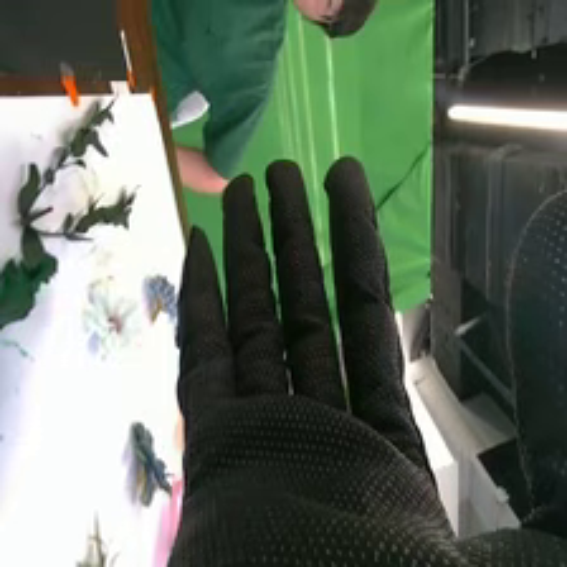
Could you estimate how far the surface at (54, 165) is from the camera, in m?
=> It's roughly 0.189 metres from the lens.
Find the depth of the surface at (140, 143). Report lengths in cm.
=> That's 33.3 centimetres.
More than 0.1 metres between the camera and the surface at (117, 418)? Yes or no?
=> yes
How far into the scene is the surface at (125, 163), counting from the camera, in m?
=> 0.288 metres.
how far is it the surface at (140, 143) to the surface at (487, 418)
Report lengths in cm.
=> Roughly 338.1 centimetres in a straight line.
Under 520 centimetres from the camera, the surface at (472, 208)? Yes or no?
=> yes
